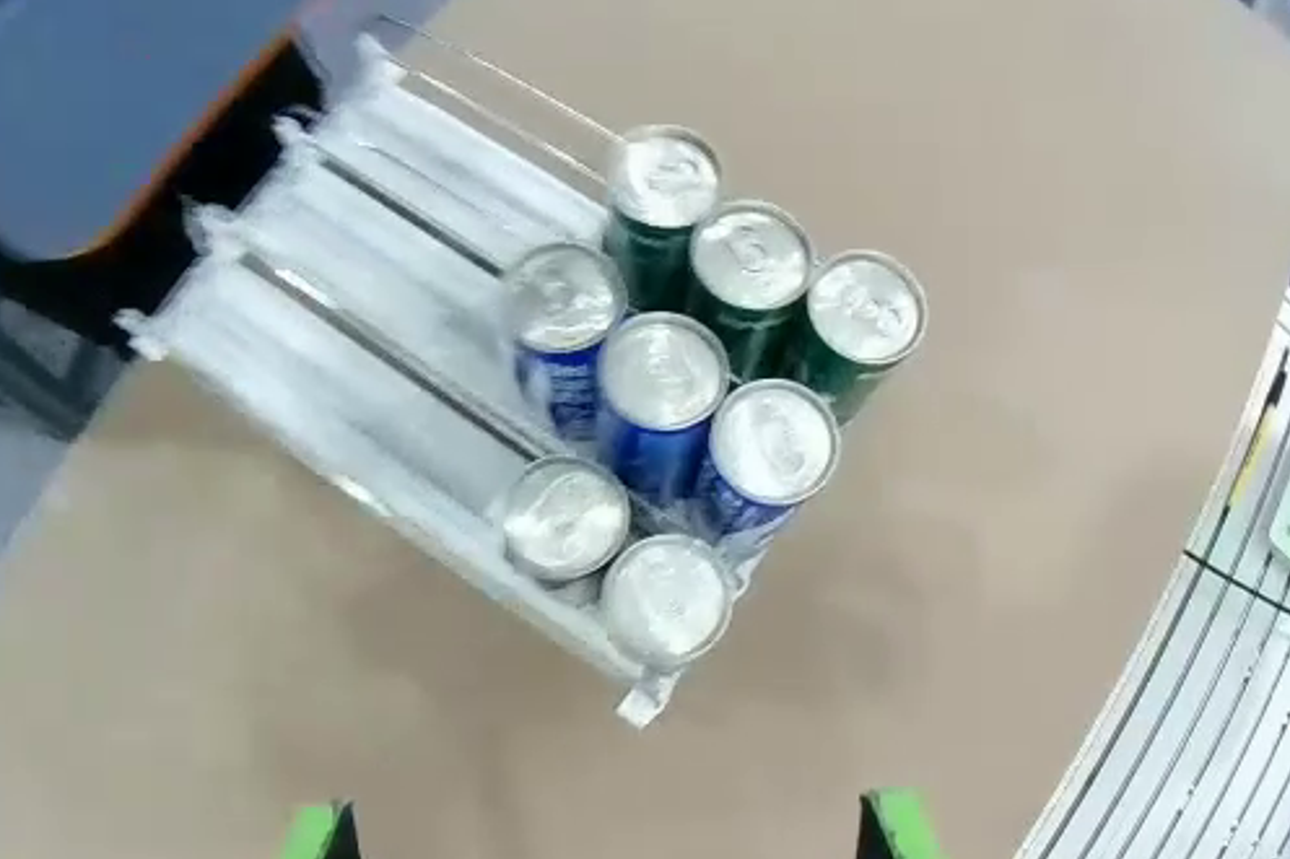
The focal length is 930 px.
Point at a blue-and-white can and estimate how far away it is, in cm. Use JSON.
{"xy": [663, 359], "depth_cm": 37.2}
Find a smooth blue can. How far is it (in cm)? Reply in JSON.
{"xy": [564, 289], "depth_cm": 38.0}
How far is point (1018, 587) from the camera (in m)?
0.502
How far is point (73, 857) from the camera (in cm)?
47.3
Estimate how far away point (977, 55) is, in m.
0.560
